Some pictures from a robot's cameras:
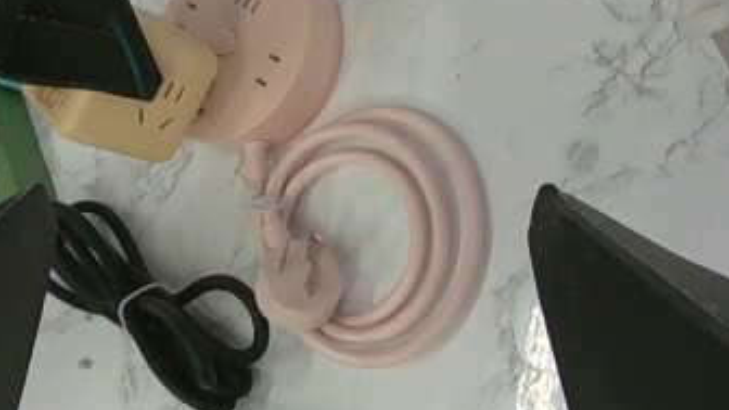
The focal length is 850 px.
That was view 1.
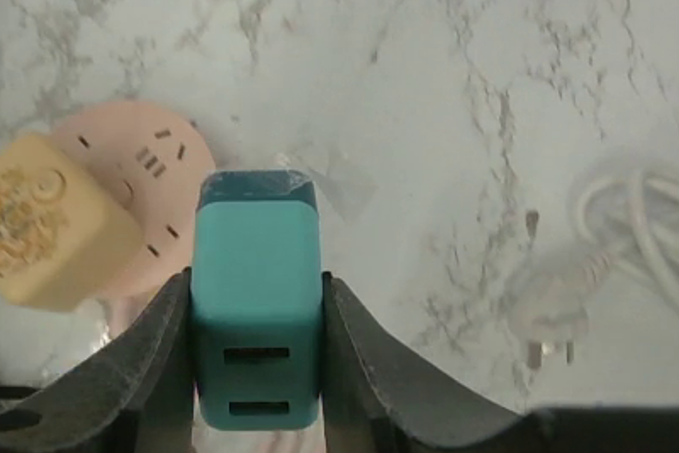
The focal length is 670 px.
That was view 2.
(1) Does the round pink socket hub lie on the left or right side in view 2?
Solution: left
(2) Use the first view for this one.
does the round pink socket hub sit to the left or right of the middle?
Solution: left
